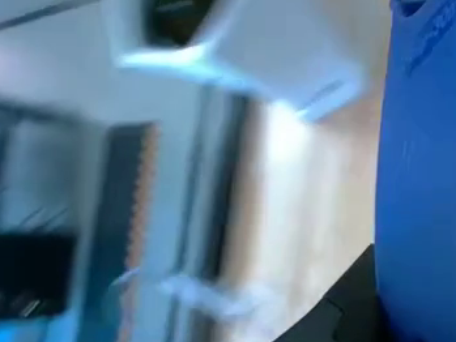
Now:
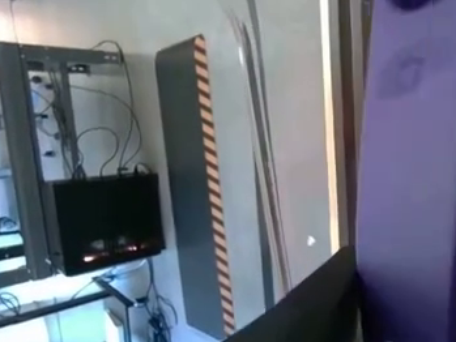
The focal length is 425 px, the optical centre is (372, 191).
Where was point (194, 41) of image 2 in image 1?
[151, 126]
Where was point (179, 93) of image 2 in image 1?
[123, 165]
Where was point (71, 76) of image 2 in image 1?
[15, 125]
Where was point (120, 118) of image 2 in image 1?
[56, 175]
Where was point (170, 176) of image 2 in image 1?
[92, 241]
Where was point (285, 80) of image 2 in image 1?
hidden
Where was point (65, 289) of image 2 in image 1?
out of view
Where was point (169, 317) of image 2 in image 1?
out of view
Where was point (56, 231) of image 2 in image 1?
out of view
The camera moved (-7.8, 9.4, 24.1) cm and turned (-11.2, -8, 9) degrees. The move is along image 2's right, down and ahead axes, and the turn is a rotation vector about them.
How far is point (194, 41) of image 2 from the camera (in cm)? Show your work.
In image 1: (151, 126)
Lens distortion: small
With the camera's turn undone = (151, 126) rotated by (11.2, 8, -9) degrees = (201, 75)
Shift in y = 75 - 41 = 34 px
Pixels from centre = 75 - 191 = -116 px
Depth = (focal length * move down - pixels from centre * move ahead) / shift = (425 * 9.4 - (-116) * 24.1) / 34 = (3995 - (-2795.6)) / 34 = 6790.6 / 34 = 199.7 cm
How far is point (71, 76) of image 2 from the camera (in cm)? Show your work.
In image 1: (15, 125)
Lens distortion: too large to triangulate
Estimated depth ~ 266.8 cm
